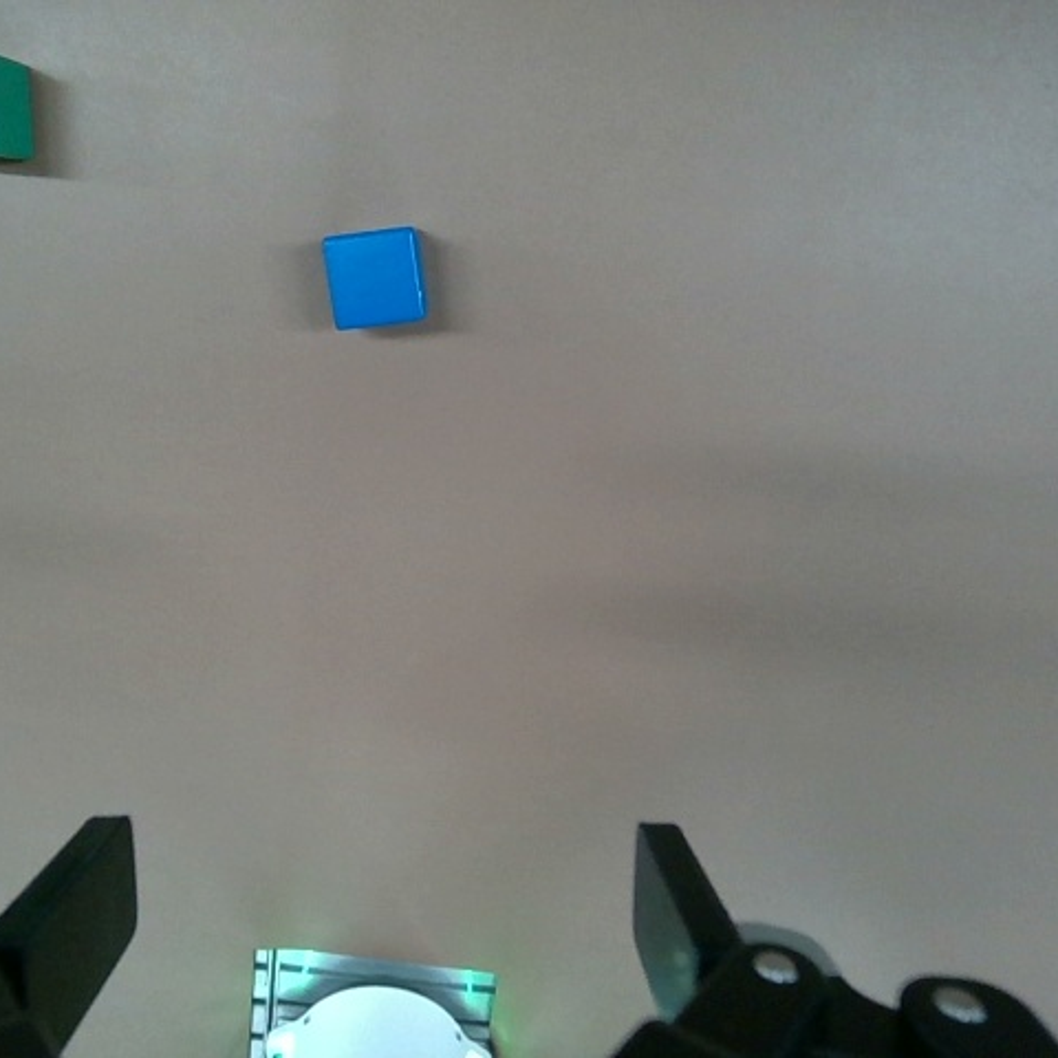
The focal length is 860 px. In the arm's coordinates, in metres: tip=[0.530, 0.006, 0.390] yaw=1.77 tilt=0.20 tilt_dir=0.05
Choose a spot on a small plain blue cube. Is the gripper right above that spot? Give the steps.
Small plain blue cube: pixel (373, 265)
Where the gripper would land: (445, 436)
Gap right in the image: about -0.036 m
Gap up in the image: about 0.102 m
Image right, in the arm's axes = (cos(yaw), sin(yaw)) = (cos(1.77), sin(1.77)) = (-0.198, 0.980)
Image up, in the arm's axes = (-sin(yaw), cos(yaw)) = (-0.980, -0.198)
Move = gap right * image right + gap up * image up = -0.036 * (-0.198, 0.980) + 0.102 * (-0.980, -0.198) = (-0.093, -0.055) m
Goal = tip + move = (0.530, 0.006) + (-0.093, -0.055) = (0.437, -0.049) m
Length of the move = sqrt((-0.093)^2 + (-0.055)^2) = 0.108 m
Lined up (within 0.02 m)? 0.108 >= 0.02, so no
